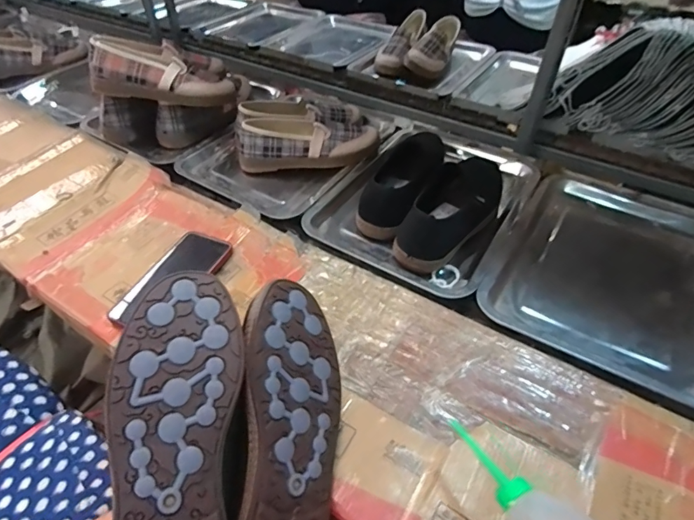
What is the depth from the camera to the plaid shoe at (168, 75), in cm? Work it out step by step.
Edge pixels: (88, 64), (247, 84)
Actual size parallel to the image plane ≈ 29.1 cm
Size in pixels = √((247 - 88)² + (84 - 64)²) = 160 px
Focal length ≈ 430 px
Distance = focal length × actual size / size in pixels = 430 × 29.1 / 160 = 78.2 cm
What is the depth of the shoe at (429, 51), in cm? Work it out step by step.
Edge pixels: (451, 15), (420, 77)
Actual size parallel to the image plane ≈ 17.5 cm
Size in pixels = √((451 - 420)² + (77 - 15)²) = 69 px
Distance = focal length × actual size / size in pixels = 430 × 17.5 / 69 = 109.1 cm
